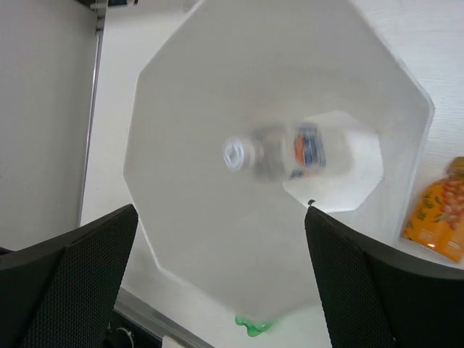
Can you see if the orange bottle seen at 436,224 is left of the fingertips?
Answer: No.
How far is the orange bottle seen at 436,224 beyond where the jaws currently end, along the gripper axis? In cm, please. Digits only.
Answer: 7.6
